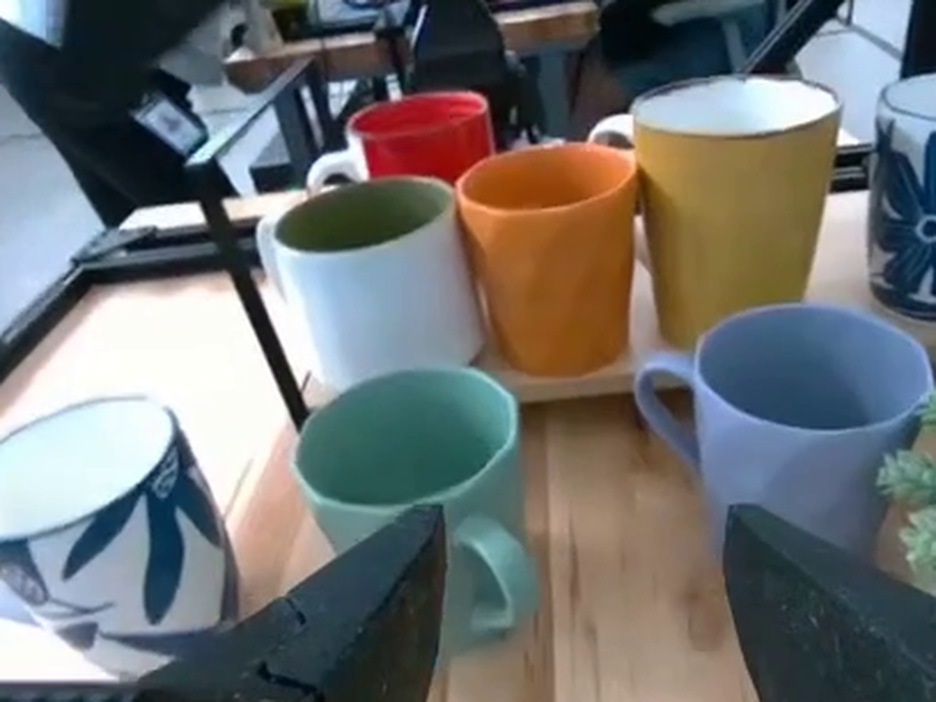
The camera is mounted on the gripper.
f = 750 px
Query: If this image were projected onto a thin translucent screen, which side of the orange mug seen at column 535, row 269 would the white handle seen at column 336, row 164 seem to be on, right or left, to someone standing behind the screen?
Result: right
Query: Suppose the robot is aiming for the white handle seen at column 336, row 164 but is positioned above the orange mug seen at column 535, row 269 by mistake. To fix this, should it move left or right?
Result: left
